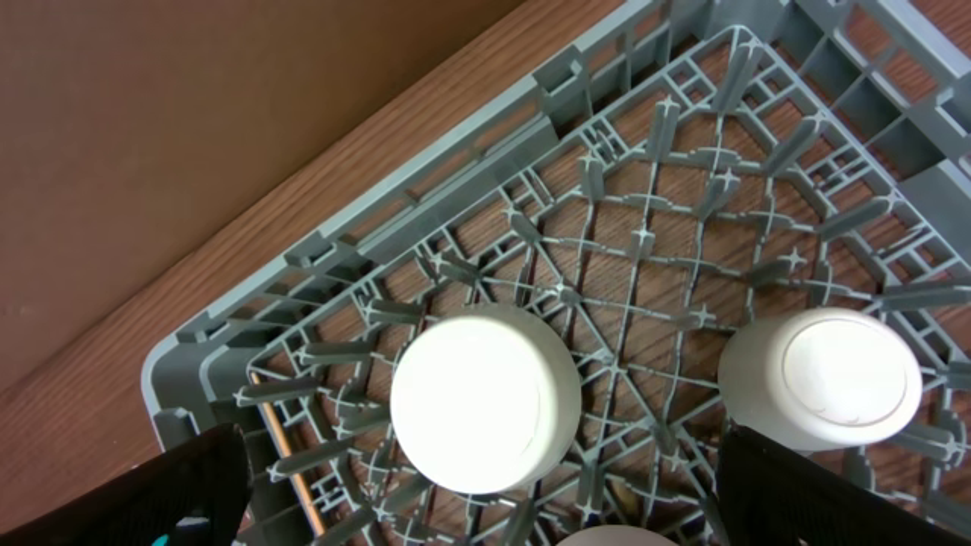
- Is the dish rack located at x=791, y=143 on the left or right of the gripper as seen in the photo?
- Right, I think.
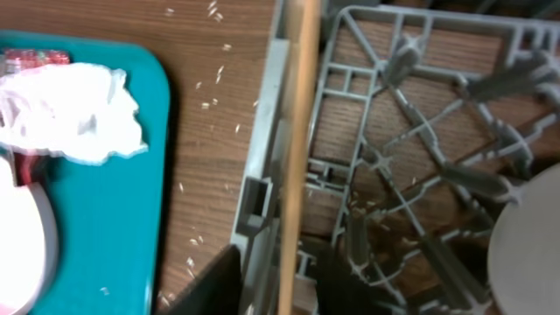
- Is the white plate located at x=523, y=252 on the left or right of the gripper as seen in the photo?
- Right, I think.
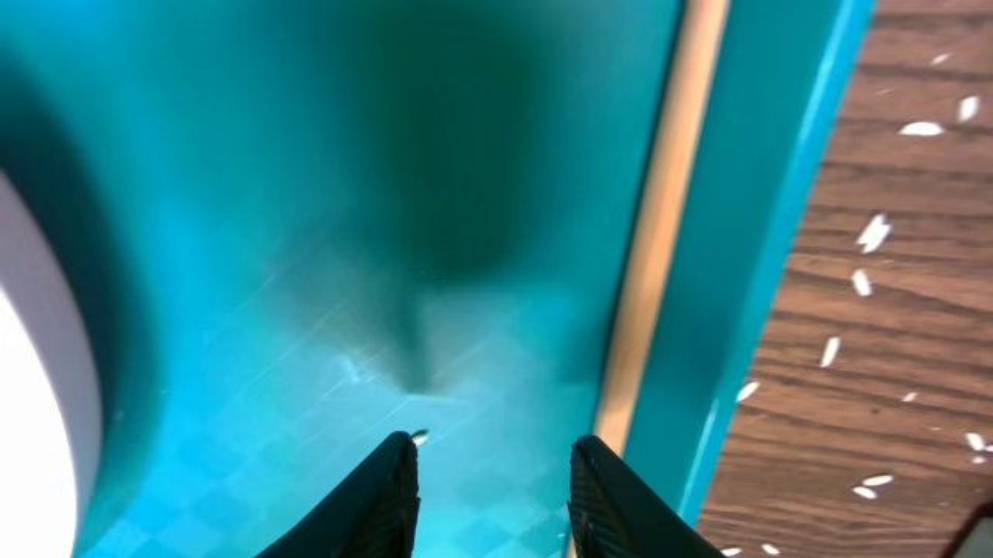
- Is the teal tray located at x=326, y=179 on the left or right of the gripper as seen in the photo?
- Left, I think.
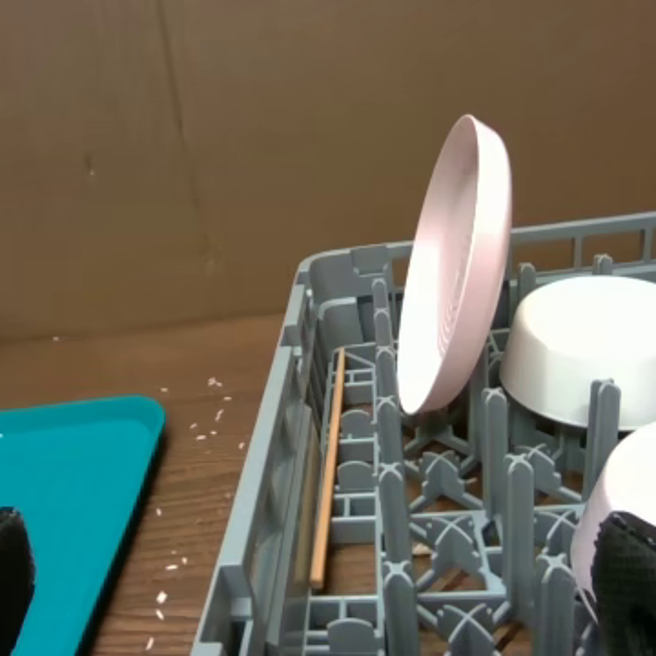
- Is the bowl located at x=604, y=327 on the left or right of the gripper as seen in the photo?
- Right, I think.
